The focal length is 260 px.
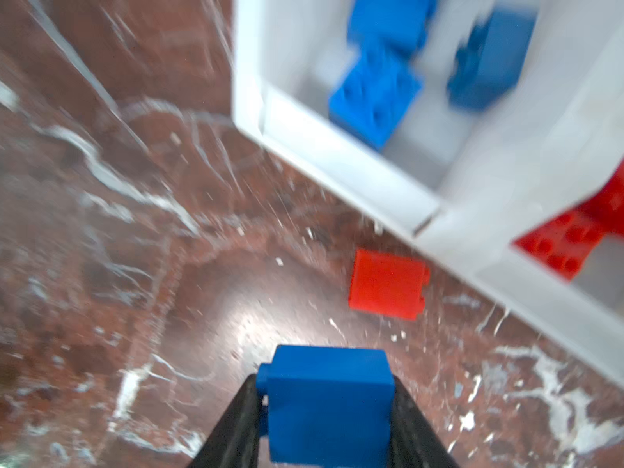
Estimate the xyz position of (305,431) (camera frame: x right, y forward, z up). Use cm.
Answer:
(-0.2, 8.3, -5.8)

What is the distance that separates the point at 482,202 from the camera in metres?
0.098

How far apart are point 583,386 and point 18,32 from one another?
0.412 m

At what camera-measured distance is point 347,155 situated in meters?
0.120

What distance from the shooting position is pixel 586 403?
0.513 ft

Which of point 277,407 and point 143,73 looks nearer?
point 277,407

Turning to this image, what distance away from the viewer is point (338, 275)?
16.6cm

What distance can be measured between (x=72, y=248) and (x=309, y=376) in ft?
0.627

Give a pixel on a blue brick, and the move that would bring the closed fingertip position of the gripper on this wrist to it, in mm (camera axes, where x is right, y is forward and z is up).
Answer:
(328,405), offset (4, -13, 2)

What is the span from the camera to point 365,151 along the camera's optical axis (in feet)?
0.381

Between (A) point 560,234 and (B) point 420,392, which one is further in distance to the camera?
(B) point 420,392

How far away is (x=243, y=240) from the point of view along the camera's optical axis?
17.0 cm

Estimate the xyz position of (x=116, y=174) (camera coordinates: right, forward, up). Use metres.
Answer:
(-0.127, 0.175, 0.036)

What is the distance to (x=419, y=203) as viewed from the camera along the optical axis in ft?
0.386

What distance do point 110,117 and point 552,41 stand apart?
0.242m

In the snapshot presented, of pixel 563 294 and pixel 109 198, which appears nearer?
pixel 563 294

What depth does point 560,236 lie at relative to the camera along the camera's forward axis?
0.130m

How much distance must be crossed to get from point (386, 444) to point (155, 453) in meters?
0.185
